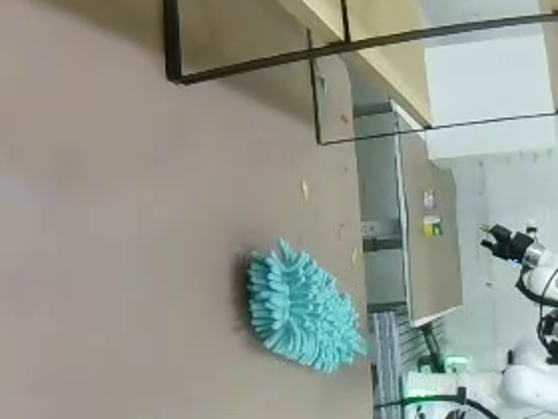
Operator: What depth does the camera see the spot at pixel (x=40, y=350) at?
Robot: Roughly 43.0 centimeters.
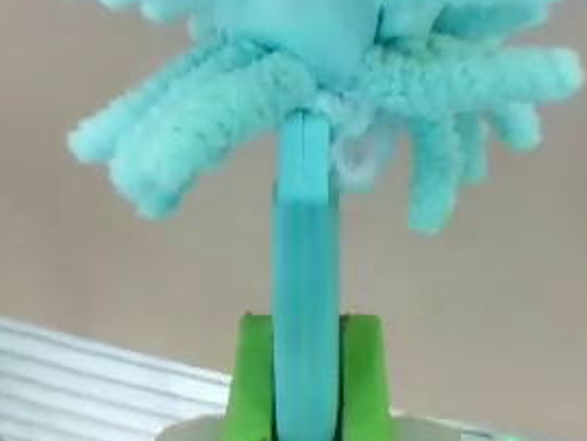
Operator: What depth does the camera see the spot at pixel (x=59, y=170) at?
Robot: Roughly 57.2 centimeters.
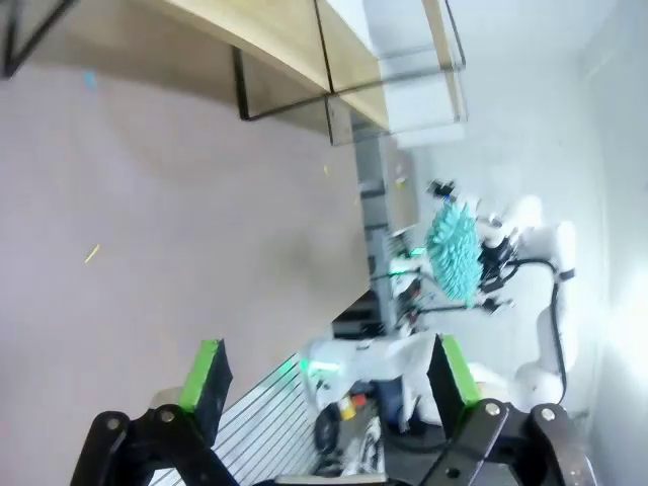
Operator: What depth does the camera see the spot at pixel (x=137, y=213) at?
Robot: Roughly 37.0 centimeters.
